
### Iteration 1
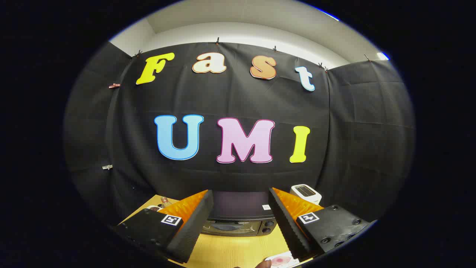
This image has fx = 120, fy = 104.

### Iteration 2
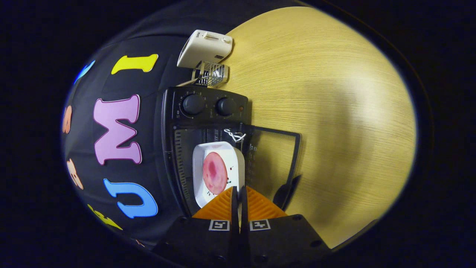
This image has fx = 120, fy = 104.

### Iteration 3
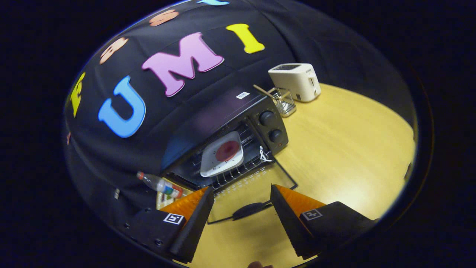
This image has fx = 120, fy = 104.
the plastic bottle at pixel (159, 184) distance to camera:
12 in.
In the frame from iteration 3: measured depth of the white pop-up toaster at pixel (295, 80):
17 in.
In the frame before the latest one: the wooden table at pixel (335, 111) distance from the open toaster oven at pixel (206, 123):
9 in.
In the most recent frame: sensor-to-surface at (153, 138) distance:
22 in.
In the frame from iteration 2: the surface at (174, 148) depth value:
7 in.
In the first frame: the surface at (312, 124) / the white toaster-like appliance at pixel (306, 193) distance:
23 in.
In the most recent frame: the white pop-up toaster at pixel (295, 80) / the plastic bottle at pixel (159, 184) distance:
28 in.
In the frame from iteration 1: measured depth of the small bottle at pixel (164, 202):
13 in.
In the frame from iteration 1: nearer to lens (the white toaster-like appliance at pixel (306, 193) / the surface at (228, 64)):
The white toaster-like appliance at pixel (306, 193).
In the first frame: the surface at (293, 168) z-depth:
31 in.
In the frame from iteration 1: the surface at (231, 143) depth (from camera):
28 in.
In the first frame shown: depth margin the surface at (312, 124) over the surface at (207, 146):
5 in.
